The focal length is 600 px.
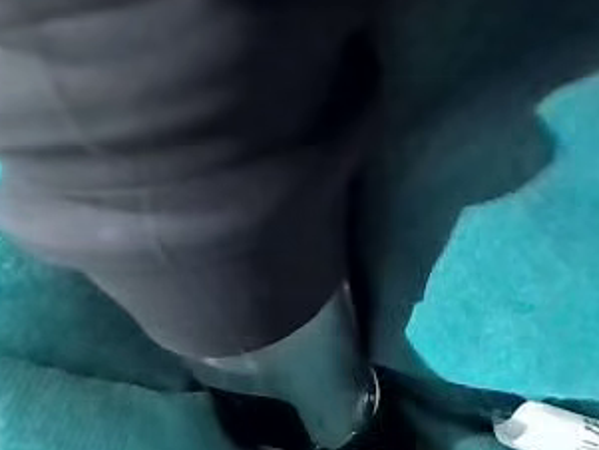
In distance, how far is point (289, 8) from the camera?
55 mm

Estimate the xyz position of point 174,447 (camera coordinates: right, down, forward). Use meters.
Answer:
(-0.015, 0.027, 0.075)

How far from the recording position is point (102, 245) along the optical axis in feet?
0.217

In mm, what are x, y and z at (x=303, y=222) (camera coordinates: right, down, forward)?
(1, 0, 68)

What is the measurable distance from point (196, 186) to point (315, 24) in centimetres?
2.0

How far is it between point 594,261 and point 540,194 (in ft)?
0.036

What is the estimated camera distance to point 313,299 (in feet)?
0.242

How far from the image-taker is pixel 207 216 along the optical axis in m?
0.064

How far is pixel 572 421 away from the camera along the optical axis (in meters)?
0.081

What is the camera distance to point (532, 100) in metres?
0.070

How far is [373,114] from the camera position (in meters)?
0.071

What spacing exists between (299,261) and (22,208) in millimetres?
30

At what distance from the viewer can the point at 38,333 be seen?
0.076 meters

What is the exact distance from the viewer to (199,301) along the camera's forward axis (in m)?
0.069

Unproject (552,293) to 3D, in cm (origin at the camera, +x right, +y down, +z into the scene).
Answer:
(3.2, 0.9, 7.3)

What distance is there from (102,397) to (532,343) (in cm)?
5.5
